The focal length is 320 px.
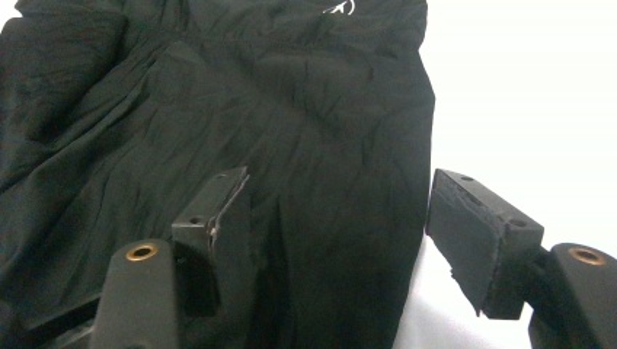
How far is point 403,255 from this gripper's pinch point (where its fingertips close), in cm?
5.4

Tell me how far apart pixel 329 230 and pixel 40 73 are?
0.809 ft

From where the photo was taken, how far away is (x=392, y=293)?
130 mm

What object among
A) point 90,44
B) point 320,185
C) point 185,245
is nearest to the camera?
point 185,245

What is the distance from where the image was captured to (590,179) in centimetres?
15.4

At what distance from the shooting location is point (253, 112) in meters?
0.20

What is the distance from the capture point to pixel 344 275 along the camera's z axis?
137 mm

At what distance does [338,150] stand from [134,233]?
0.12m

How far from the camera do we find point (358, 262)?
140 mm

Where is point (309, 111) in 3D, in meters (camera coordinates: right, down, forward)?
(0.001, -0.038, 0.193)

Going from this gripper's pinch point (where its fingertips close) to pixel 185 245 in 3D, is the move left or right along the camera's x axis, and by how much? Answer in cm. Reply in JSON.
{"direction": "left", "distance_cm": 3.6}

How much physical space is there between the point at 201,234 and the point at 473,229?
0.06 meters

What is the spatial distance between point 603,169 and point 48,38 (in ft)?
1.25

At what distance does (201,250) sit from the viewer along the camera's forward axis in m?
0.07

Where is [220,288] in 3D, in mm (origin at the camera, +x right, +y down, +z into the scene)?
(-20, 26, 73)

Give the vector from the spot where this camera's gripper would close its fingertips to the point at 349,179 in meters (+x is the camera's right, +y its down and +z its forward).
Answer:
(0.013, -0.004, 0.054)

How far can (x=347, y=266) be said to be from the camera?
139mm

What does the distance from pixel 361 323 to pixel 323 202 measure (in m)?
0.06

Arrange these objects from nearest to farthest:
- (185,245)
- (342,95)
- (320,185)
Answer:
(185,245) → (320,185) → (342,95)

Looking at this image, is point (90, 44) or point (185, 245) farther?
point (90, 44)

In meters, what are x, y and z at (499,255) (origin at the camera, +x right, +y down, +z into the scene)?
(0.041, 0.017, 0.066)

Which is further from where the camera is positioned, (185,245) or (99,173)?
(99,173)

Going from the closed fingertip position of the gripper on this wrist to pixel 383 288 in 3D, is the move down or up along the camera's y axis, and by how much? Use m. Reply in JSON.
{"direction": "down", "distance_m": 0.041}

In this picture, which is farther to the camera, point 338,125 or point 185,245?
point 338,125

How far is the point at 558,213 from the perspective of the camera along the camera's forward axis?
0.493 ft

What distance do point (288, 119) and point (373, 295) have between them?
0.362 feet

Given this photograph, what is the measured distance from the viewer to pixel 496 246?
67 mm
